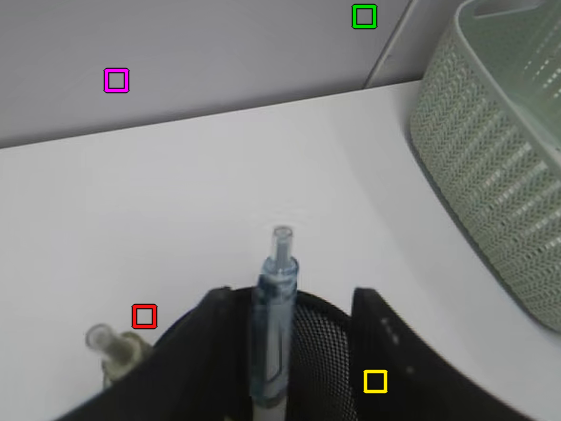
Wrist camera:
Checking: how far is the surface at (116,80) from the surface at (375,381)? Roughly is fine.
approximately 224 mm

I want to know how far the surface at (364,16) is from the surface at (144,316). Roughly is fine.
approximately 219 mm

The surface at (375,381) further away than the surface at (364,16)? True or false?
false

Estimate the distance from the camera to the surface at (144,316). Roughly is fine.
approximately 234 mm

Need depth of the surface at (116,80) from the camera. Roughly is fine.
approximately 259 mm

